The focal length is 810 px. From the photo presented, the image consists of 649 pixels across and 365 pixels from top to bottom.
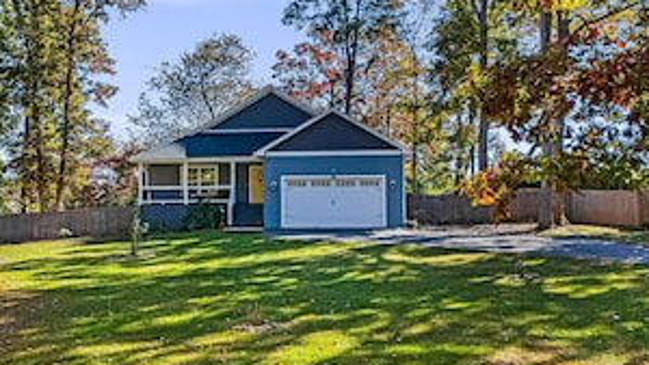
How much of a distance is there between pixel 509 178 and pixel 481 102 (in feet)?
2.03

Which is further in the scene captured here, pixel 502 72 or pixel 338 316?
pixel 338 316

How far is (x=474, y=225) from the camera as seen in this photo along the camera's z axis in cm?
2989

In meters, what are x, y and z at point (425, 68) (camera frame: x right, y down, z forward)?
(4.61, -5.33, 38.15)

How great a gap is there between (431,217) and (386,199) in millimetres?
5023

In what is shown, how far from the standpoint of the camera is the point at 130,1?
31.6 metres

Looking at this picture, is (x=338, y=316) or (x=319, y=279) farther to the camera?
(x=319, y=279)

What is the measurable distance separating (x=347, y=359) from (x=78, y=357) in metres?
3.08

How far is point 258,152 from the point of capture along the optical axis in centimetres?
2818

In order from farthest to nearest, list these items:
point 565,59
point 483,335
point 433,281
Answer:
1. point 433,281
2. point 483,335
3. point 565,59

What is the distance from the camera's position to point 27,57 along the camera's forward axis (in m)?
31.4

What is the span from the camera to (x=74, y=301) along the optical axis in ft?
43.3

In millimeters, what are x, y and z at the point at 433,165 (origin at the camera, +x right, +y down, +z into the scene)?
(5432, -879, 41415)

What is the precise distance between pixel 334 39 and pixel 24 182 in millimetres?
15255

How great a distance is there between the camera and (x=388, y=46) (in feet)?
125

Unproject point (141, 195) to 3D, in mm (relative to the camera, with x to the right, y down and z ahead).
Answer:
(-6983, 492, 30461)

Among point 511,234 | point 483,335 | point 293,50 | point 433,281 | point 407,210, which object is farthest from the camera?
point 293,50

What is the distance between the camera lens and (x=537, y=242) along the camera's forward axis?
20516mm

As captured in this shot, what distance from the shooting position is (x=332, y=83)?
1530 inches

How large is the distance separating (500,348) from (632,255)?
9.33m

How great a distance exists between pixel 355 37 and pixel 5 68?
15562 millimetres

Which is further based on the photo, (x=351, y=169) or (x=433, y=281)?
(x=351, y=169)

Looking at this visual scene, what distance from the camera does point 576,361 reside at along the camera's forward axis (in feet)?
28.0
